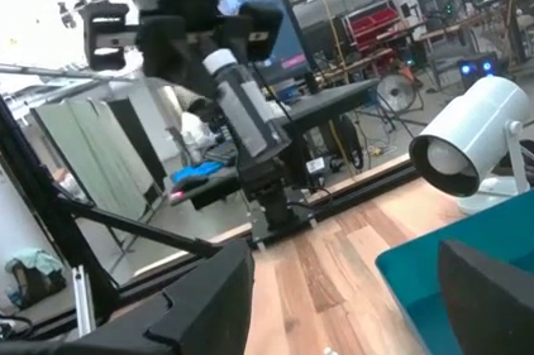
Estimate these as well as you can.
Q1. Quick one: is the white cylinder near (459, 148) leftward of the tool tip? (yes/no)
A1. no

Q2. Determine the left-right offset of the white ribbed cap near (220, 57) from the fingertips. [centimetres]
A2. Looks like 8.4 centimetres left.

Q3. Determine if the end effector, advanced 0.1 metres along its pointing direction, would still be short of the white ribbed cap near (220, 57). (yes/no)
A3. yes

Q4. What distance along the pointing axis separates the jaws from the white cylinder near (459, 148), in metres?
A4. Looks like 0.394 metres.

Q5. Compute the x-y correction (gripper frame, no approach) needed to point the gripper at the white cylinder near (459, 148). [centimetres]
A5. Shift 17.8 centimetres right and 8.1 centimetres down.

